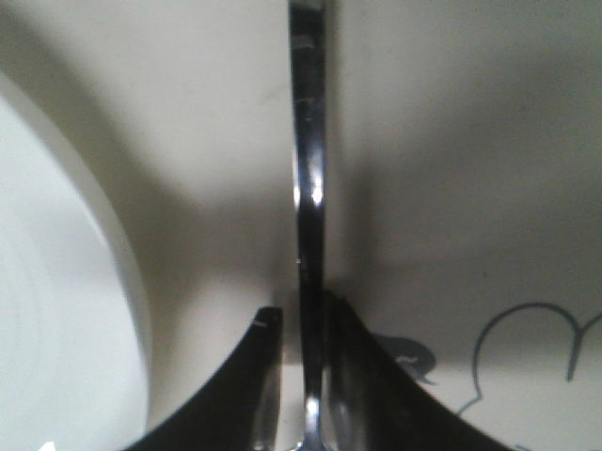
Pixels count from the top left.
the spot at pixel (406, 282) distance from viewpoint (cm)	12
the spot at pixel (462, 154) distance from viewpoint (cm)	11
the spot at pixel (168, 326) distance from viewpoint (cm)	13
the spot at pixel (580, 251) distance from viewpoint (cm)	11
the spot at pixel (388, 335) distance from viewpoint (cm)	13
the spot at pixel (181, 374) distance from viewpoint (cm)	14
